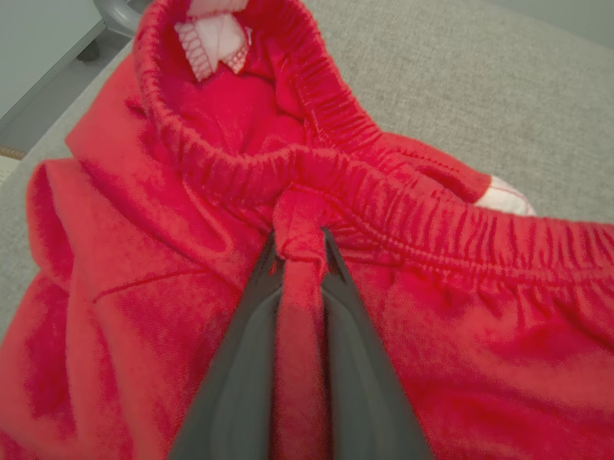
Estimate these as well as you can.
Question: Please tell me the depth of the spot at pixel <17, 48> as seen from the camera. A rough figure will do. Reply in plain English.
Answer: Measured from the camera, the spot at pixel <17, 48> is 41 cm away.

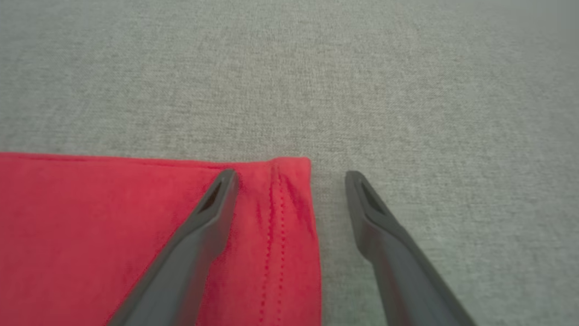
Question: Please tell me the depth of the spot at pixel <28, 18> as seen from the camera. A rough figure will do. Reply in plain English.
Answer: Measured from the camera, the spot at pixel <28, 18> is 15 cm away.

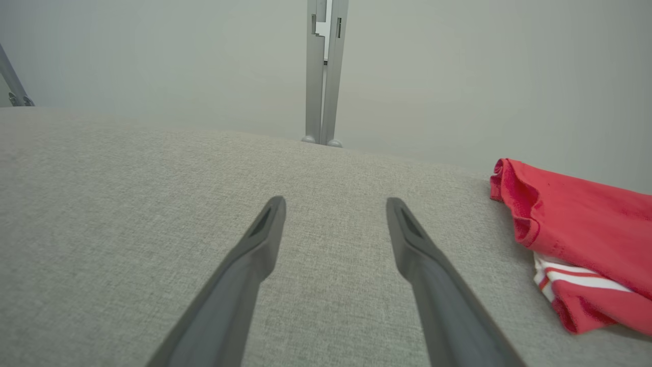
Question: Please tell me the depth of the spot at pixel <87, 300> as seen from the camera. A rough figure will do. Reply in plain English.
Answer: Measured from the camera, the spot at pixel <87, 300> is 14 cm away.

